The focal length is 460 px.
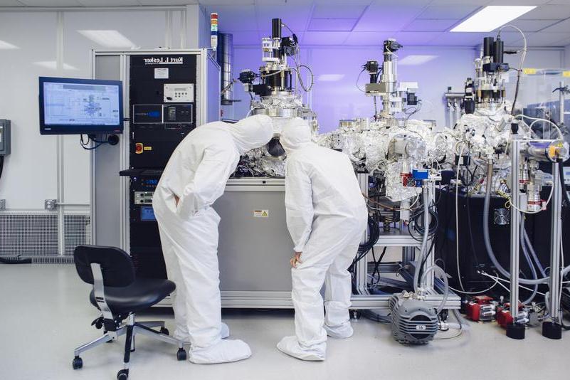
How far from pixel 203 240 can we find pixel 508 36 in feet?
17.1

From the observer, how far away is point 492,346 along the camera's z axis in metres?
2.46

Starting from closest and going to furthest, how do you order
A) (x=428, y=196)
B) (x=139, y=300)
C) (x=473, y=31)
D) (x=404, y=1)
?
(x=139, y=300), (x=428, y=196), (x=404, y=1), (x=473, y=31)

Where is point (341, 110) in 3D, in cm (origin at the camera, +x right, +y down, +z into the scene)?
(77, -108, 632)

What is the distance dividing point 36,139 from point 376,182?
129 inches

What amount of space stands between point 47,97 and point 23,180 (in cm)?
174

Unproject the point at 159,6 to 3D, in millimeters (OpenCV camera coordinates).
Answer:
(-1218, -1787, 4490)

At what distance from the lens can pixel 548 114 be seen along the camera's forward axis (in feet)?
12.2

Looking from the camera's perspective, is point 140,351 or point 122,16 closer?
point 140,351

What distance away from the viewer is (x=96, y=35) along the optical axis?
4.46 metres

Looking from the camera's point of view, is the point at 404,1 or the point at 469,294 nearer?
the point at 469,294

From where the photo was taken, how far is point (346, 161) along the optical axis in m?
2.52

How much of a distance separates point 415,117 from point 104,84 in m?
4.64

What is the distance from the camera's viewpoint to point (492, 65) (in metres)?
2.97

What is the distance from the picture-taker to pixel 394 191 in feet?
8.64

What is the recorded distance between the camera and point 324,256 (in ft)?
7.66

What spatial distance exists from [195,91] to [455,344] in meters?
2.16

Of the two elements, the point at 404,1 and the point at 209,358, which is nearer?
the point at 209,358

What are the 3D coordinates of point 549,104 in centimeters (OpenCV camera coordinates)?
(272, -88, 479)

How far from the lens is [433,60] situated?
6257mm

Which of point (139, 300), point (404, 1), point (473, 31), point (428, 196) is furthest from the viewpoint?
point (473, 31)

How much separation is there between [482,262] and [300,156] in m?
1.52

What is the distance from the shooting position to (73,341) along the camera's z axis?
249cm
